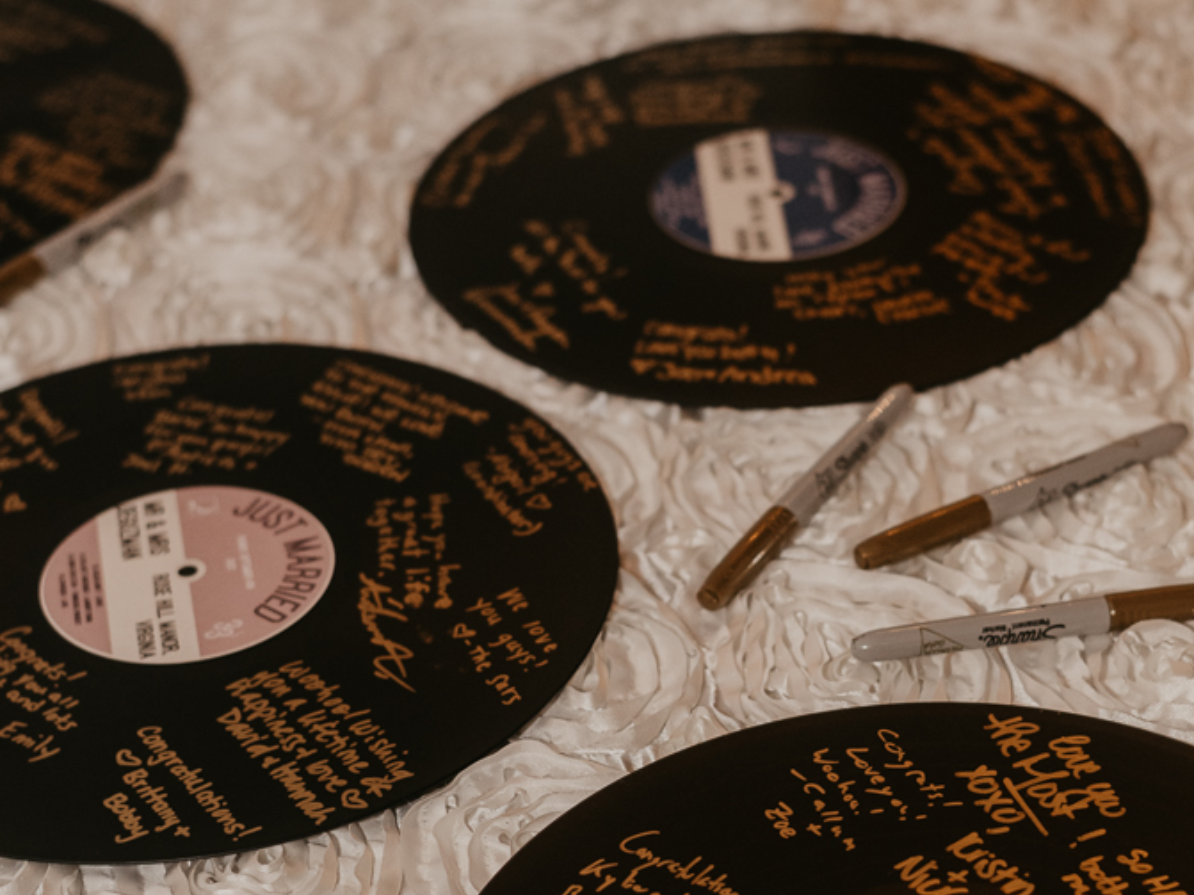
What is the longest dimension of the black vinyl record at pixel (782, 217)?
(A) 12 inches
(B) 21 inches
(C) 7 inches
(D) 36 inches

A

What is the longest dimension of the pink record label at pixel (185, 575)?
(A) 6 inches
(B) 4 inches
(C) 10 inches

B

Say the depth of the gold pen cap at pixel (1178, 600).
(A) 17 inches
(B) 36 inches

B

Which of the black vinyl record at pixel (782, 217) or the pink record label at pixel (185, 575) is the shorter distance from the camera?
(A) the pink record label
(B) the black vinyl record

A

